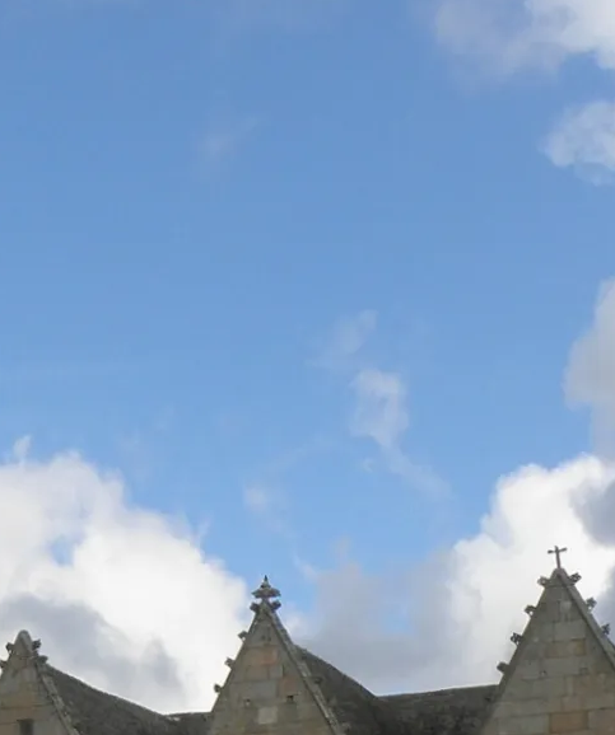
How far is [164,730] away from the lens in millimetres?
44466

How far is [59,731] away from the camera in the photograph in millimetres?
39036

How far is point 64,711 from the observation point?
129ft

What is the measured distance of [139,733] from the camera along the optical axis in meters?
42.9

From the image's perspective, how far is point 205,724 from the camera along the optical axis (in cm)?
3878

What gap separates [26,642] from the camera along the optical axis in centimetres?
4008

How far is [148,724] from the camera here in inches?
1727

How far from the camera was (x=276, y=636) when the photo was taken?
125ft

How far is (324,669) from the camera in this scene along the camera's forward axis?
131 feet

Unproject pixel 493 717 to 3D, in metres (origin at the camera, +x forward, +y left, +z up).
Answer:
(36.06, -3.11, -5.85)
